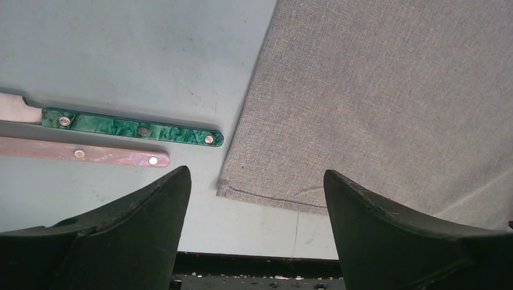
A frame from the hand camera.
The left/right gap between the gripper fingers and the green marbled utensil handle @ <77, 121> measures 11.5 cm to the left.
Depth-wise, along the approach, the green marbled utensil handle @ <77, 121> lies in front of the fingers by 3.8 cm.
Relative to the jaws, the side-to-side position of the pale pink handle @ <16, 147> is 14.9 cm to the left.
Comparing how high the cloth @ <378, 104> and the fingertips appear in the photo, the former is higher.
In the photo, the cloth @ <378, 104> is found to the right of the gripper.
